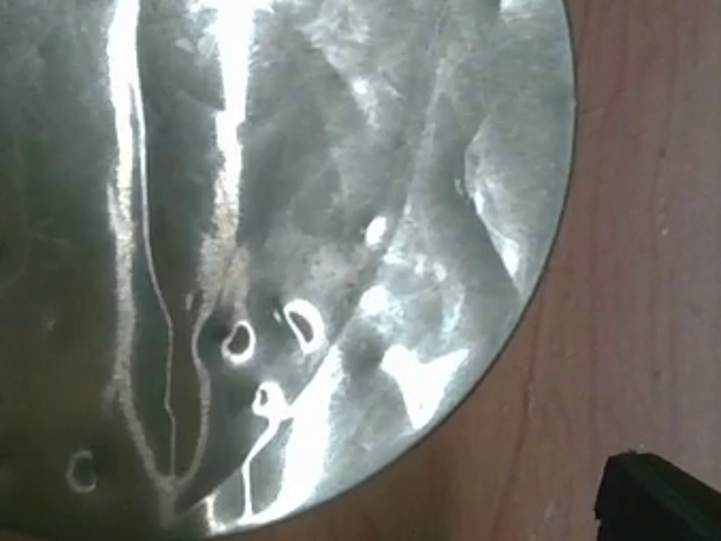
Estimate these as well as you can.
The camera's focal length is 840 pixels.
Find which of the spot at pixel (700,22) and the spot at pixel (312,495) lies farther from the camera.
the spot at pixel (700,22)
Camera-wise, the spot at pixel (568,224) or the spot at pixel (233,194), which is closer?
the spot at pixel (233,194)
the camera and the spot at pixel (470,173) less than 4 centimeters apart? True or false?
false
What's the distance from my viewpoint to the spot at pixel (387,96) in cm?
7.7 centimeters
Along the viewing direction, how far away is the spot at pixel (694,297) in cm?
14.6 centimeters
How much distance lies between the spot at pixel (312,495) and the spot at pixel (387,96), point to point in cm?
3.8 centimeters
